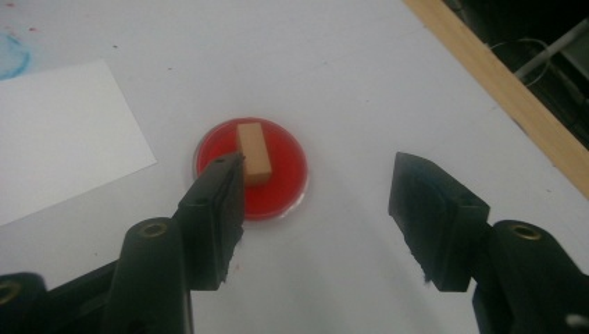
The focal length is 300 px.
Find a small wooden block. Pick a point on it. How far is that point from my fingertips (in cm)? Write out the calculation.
Where the fingertips would meet: pixel (317, 184), depth ~ 11.2 cm
Small wooden block: pixel (250, 134), depth ~ 19.0 cm
Forward = object depth - fingertip depth = 19.0 - 11.2 = 7.8 cm
Right of the fingertips ~ -3.6 cm
Down from the fingertips ~ -2.7 cm
Total distance = sqrt(forward**2 + right**2 + down**2) = sqrt(7.8**2 + (-3.6)**2 + (-2.7)**2) = 9.0 cm
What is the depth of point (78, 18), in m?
0.239
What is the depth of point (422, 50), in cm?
32.7
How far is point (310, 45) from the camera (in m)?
0.288
